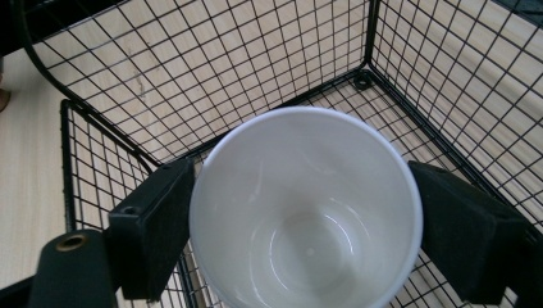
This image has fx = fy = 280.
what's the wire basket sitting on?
the basket is on a light surface that looks like wood.
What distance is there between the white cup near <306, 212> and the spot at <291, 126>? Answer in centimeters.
4.8 cm
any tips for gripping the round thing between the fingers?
squeeze it gently from both sides and keep it level so it doesn't slip or crack.
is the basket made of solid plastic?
no, it's wire mesh
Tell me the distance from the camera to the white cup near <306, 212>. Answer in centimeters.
12.4 cm
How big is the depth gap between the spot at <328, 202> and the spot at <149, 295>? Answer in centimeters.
5.0 cm
